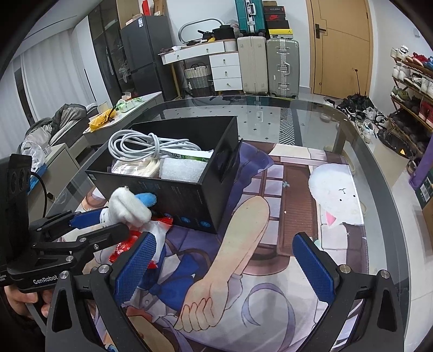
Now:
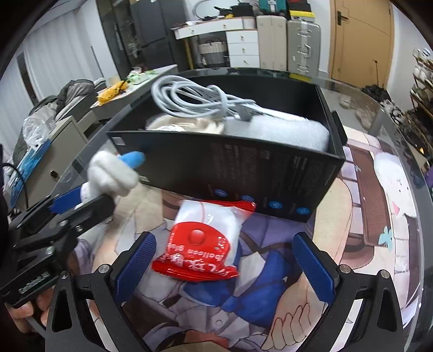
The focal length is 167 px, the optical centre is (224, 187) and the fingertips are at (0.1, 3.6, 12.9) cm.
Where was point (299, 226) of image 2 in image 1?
[210, 236]
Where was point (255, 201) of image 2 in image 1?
[172, 217]
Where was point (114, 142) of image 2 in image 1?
[90, 177]
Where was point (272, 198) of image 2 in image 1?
[181, 215]
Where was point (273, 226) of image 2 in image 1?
[190, 236]
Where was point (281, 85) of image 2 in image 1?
[209, 122]
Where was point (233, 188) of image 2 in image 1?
[157, 208]
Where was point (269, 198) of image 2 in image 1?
[179, 215]
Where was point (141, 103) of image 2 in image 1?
[105, 149]
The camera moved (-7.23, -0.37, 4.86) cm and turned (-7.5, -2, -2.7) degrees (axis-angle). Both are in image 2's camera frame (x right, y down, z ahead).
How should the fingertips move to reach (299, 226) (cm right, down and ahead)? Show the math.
Match in image 1: (210, 236)
Lens distortion: too large to triangulate
Estimated depth ~ 12.5 cm
Right of the camera ~ 6.1 cm
Down from the camera ~ 3.2 cm
From the fingertips = (right, down, depth) - fingertips = (6.1, 3.2, 12.5) - (0.1, 3.6, 12.9) = (6.0, -0.4, -0.4) cm
Is that point where the fingertips would close? no
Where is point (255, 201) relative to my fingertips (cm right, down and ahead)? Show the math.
Match in image 1: (172, 217)
Lens distortion: small
With the camera's turn undone = (172, 217) rotated by (7.5, 2, 2.7) degrees = (178, 192)
Parallax in x = 178 - 255 = -77 px
Pixels from centre = 178 - 224 = -46 px
Depth = (focal length * move right - pixels from centre * move ahead) / parallax = (167 * (-7.23) - (-46) * 4.86) / (-77) = (-1207.41 - (-223.56)) / (-77) = -983.85 / (-77) = 12.8 cm
Right of the camera = (x - centre x) * depth / focal length = (255 - 224) * 12.8 / 167 = 2.4 cm
Down from the camera = (y - centre y) * depth / focal length = (201 - 187) * 12.8 / 167 = 1.1 cm
From the fingertips = (right, down, depth) - fingertips = (2.4, 1.1, 12.8) - (0.1, 3.6, 12.9) = (2.3, -2.5, -0.1) cm
Is that point where the fingertips would close? no
